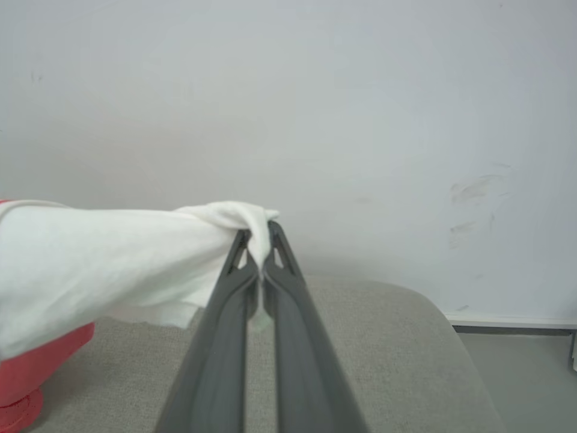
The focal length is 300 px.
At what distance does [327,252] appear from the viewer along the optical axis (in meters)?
0.62

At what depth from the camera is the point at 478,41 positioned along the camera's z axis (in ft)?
1.36

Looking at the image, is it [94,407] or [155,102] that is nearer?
[94,407]

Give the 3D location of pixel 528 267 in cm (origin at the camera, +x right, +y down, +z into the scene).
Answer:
(53.3, 11.3, 69.8)

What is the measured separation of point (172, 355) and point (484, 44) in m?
0.58

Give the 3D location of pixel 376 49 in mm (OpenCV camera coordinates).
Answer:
(118, -228, 407)

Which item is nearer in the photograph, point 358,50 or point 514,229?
point 358,50

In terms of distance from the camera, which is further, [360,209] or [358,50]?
[360,209]

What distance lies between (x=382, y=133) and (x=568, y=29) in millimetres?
277

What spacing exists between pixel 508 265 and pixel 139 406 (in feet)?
2.49

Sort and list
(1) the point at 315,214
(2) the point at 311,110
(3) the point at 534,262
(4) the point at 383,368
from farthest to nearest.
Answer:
1. (3) the point at 534,262
2. (1) the point at 315,214
3. (2) the point at 311,110
4. (4) the point at 383,368

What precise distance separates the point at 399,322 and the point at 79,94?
58.4 centimetres

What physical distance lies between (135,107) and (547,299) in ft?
3.35

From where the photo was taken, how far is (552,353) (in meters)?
0.74

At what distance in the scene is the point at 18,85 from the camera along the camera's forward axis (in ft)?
1.25

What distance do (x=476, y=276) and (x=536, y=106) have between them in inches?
15.00

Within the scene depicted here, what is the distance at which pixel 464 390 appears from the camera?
385mm

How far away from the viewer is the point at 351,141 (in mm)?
483

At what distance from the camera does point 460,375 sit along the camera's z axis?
40.2cm

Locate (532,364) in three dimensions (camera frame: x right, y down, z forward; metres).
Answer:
(0.561, 0.340, 0.714)

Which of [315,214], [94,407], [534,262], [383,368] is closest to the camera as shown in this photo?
[94,407]

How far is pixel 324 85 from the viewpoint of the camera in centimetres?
42.8

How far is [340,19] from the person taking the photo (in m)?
0.38
